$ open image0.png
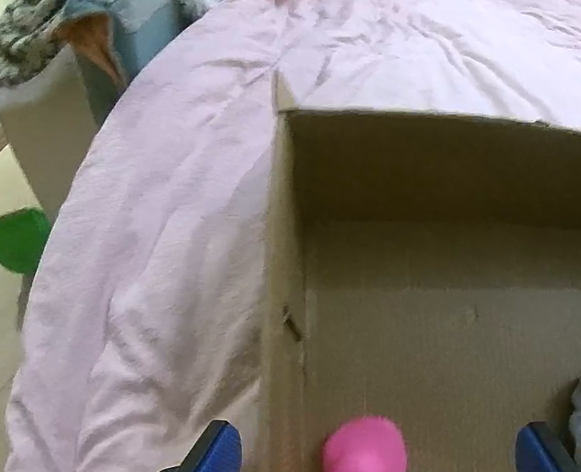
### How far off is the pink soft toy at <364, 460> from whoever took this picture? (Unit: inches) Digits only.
7.2

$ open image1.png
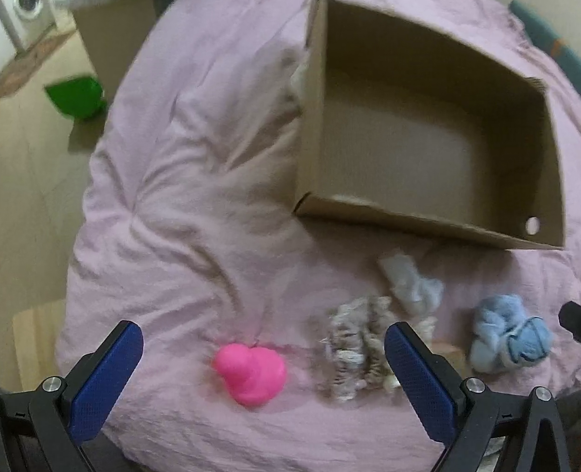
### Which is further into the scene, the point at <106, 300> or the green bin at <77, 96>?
green bin at <77, 96>

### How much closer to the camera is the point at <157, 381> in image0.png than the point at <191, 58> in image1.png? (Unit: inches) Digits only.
1.7

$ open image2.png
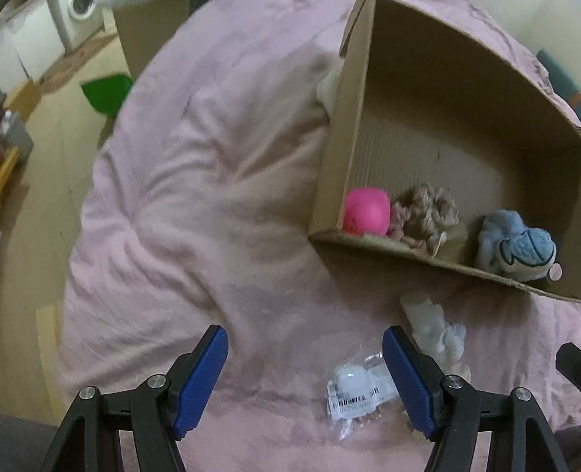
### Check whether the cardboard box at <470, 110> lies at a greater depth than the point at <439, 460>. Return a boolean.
True

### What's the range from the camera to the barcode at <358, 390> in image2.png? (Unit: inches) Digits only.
6.0

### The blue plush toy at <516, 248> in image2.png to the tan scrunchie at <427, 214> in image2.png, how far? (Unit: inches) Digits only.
3.7

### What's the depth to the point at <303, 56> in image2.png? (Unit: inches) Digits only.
11.4

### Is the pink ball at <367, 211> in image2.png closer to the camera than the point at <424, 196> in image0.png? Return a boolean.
True

